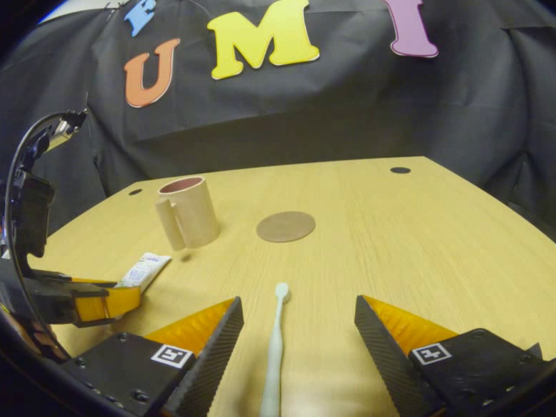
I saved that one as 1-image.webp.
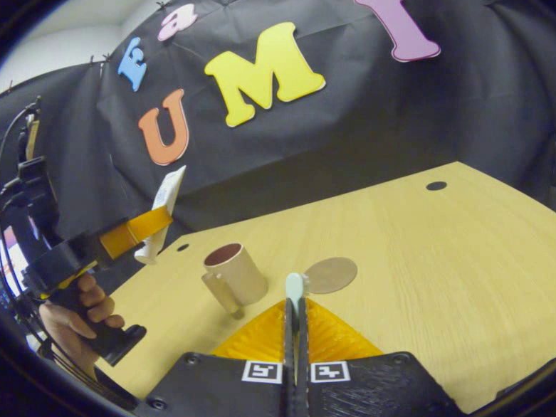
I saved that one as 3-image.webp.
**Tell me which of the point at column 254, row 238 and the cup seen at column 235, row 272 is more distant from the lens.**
The point at column 254, row 238.

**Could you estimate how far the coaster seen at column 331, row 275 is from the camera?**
13.0 in.

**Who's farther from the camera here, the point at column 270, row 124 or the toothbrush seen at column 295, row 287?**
The point at column 270, row 124.

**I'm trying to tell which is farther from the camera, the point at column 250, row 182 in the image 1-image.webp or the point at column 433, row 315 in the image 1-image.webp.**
The point at column 250, row 182 in the image 1-image.webp.

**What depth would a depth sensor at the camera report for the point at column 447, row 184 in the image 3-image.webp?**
16.9 in.

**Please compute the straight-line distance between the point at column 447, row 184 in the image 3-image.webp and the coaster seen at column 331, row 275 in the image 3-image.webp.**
14.8 in.

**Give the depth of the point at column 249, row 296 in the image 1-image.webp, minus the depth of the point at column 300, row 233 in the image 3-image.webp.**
-12.0 in.

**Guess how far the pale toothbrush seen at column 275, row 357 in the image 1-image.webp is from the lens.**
5.5 in.

